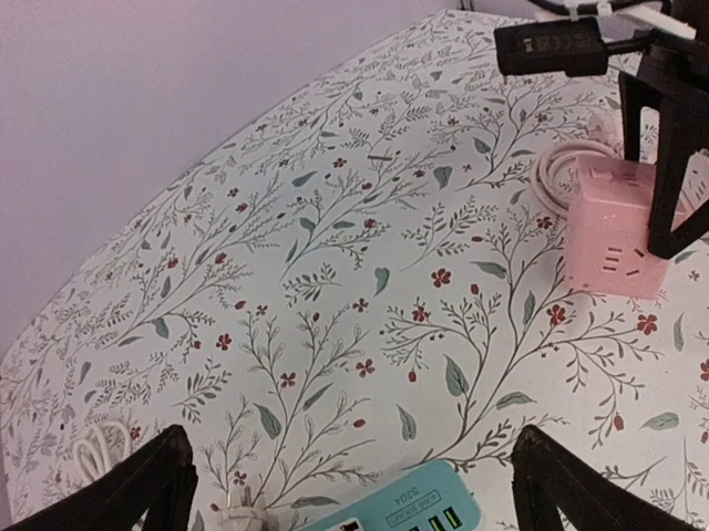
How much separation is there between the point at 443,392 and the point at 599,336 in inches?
4.71

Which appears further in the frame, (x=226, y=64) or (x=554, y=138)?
(x=226, y=64)

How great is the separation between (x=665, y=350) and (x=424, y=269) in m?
0.20

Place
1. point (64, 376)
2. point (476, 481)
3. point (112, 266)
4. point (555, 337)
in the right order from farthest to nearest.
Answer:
point (112, 266), point (64, 376), point (555, 337), point (476, 481)

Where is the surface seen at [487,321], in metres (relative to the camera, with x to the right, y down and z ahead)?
(0.100, 0.045, 0.262)

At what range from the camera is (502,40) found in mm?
146

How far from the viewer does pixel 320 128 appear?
48.6 cm

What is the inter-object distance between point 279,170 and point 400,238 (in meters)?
0.20

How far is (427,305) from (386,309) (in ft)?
0.11

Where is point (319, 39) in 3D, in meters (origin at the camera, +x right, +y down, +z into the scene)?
(-0.053, -0.372, 0.563)

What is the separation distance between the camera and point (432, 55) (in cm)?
53.8

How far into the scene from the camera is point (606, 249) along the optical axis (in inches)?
6.45

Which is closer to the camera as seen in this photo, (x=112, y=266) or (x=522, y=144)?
(x=522, y=144)

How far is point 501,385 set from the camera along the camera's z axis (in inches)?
9.08

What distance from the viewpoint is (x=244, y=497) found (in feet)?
0.76

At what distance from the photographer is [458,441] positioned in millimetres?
218

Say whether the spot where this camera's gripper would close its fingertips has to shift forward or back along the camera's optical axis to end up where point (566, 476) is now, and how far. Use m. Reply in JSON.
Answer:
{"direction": "back", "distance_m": 0.027}

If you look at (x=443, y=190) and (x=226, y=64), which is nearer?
(x=443, y=190)

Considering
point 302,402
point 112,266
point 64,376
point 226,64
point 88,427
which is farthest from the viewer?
point 226,64

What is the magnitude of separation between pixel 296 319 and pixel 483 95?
35.6cm

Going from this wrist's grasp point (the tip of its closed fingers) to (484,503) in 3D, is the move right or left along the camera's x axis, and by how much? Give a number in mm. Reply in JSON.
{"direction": "right", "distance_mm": 81}

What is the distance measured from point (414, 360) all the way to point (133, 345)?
0.30 metres

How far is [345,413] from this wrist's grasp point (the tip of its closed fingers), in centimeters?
17.0

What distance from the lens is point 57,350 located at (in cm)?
39.7

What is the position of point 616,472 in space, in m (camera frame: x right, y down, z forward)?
(0.165, 0.133, 0.169)

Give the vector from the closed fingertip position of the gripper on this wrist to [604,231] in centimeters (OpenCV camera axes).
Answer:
(12.6, -6.7, 6.7)

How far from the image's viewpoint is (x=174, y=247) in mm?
433
